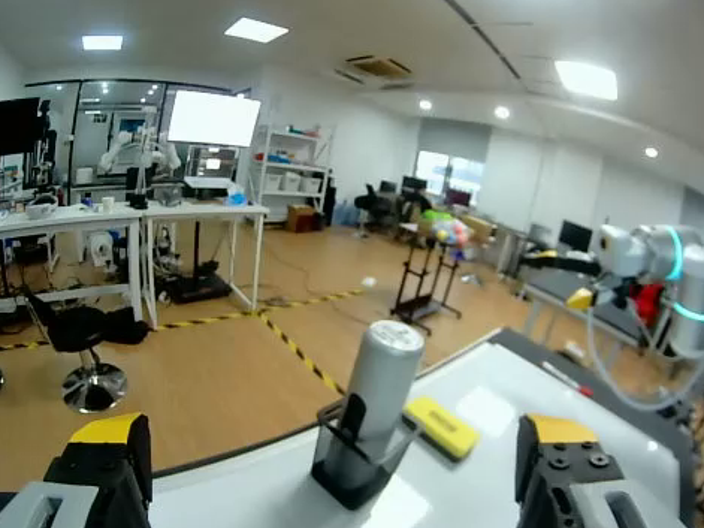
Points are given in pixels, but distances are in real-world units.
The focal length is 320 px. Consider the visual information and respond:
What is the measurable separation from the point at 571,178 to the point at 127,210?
5.154 metres

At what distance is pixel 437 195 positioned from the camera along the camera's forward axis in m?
5.525

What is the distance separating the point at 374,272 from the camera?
3.522 m

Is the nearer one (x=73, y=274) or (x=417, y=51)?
(x=73, y=274)

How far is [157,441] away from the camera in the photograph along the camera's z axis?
0.945 meters

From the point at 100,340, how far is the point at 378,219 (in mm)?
4867

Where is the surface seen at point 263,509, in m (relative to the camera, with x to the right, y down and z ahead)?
(-0.084, 0.239, 0.232)

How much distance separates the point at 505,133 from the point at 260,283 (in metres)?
4.457

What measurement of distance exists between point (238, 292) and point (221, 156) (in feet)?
3.335

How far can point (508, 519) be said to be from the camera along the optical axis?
245 mm

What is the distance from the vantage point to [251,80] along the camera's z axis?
4.325 metres

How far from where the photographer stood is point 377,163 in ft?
18.376

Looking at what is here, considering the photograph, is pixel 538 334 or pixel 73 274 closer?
pixel 73 274

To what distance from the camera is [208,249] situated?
10.709 feet

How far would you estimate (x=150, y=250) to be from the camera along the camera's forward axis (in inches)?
59.03

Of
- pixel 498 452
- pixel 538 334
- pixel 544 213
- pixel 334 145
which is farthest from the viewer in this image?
pixel 334 145

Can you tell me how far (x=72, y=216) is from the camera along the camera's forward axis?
3.743 feet

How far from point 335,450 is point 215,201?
202.3 cm

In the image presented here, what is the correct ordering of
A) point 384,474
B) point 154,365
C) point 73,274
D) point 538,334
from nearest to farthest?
1. point 384,474
2. point 154,365
3. point 73,274
4. point 538,334

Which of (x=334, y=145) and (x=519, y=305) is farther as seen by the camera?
(x=334, y=145)

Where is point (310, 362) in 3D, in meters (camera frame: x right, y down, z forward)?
(-0.237, 0.562, 1.736)

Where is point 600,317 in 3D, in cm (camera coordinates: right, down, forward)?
(122.3, 23.9, 118.8)

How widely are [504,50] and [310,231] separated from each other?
367.4cm
